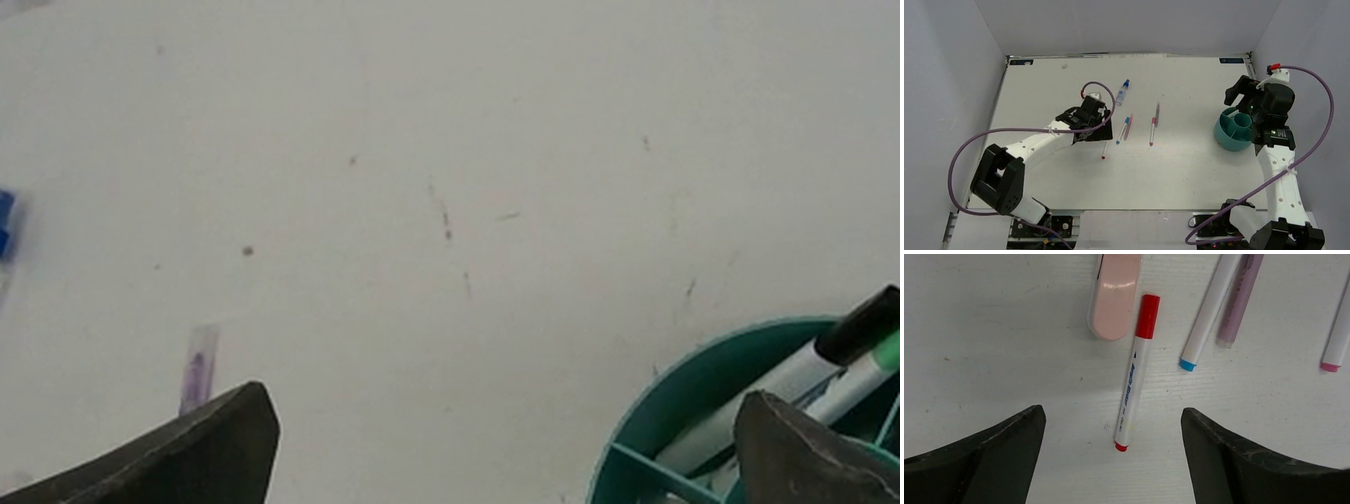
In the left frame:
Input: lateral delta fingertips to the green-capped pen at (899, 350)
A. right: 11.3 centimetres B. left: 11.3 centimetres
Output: A
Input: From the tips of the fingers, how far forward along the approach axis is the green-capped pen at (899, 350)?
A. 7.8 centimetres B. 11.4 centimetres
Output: A
